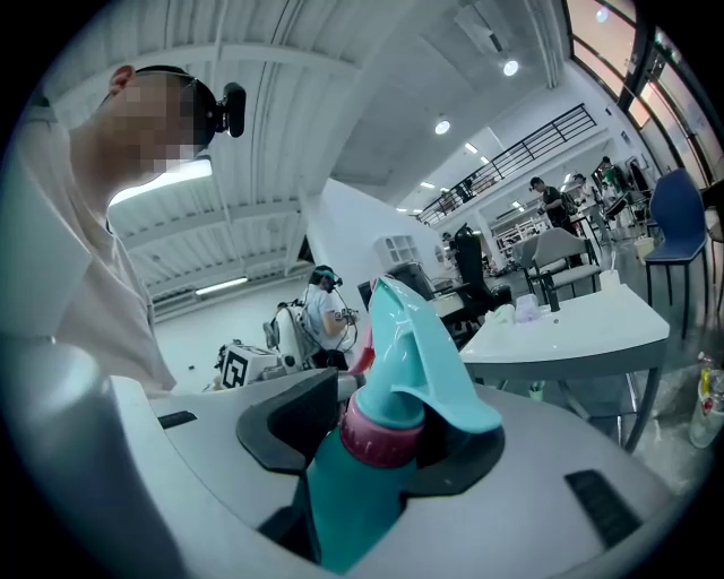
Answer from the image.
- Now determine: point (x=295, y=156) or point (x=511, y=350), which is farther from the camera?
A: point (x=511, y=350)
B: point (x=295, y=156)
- B
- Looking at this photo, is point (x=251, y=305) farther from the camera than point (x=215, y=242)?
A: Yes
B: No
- A
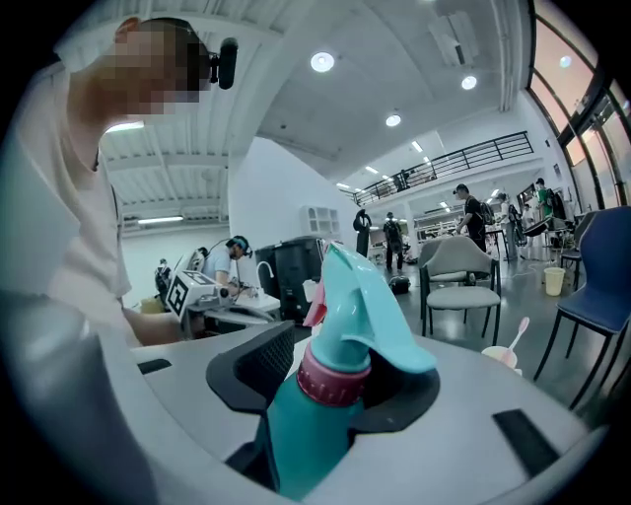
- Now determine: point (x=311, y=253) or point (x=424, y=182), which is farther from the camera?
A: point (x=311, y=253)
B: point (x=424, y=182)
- B
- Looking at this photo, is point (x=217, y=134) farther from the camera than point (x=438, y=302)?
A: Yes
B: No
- A
